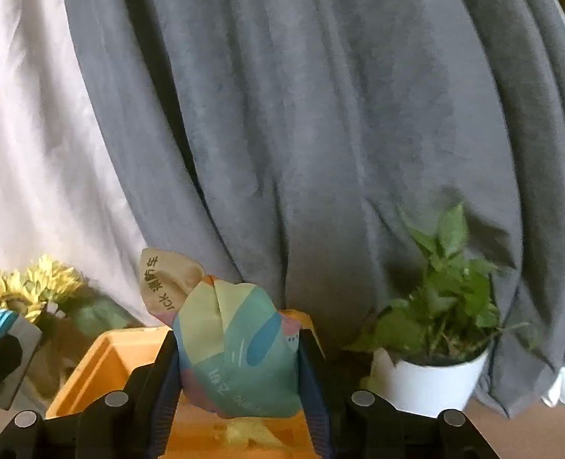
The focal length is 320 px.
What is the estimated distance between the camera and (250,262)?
42.1cm

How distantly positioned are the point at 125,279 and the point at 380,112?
1.381 ft

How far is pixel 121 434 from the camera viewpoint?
2.19 inches

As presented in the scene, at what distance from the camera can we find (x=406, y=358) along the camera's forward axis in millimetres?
267

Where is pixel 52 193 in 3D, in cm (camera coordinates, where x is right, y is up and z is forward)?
(-31.3, 5.6, 35.2)

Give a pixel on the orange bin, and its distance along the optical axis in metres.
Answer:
[110, 363], 0.352 metres

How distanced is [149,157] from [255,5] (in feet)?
0.79

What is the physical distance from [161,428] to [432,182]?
1.160 feet

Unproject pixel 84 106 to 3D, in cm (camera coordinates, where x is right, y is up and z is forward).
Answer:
(-29.9, 20.1, 39.9)

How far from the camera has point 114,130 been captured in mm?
364

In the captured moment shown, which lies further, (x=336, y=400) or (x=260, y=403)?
(x=260, y=403)

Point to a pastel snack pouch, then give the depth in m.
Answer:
(234, 353), 0.094 m

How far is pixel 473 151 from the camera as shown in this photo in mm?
296

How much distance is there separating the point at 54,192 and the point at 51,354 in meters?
0.23

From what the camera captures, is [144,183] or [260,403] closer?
[260,403]

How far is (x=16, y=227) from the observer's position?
0.38 m

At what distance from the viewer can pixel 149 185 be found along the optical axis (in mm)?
364

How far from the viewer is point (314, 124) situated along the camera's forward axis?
311 millimetres
